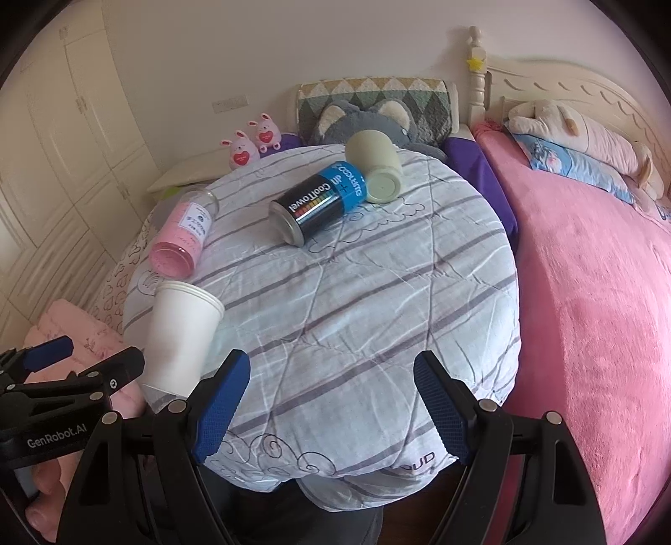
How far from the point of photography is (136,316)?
275mm

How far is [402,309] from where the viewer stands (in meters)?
0.223

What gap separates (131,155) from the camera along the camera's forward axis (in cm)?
137.1

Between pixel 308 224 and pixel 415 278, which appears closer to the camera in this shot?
pixel 415 278

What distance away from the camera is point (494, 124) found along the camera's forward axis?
0.839 m

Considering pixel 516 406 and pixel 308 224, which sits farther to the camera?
pixel 516 406

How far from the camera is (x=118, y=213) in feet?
4.641

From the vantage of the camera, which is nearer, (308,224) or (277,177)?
(308,224)

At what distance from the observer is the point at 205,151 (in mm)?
1476

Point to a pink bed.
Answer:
(596,293)

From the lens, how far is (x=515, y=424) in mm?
62

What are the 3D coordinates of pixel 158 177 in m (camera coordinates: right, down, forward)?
(-1.467, -0.943, 1.702)

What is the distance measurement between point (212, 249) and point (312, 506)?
0.385 m

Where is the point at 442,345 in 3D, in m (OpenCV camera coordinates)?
(0.092, 0.047, 0.196)

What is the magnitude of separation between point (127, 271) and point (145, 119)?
126.2 cm

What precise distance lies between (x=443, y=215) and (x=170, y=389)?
351mm

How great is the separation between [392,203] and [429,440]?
28.3 centimetres

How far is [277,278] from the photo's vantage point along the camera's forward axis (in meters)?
0.276
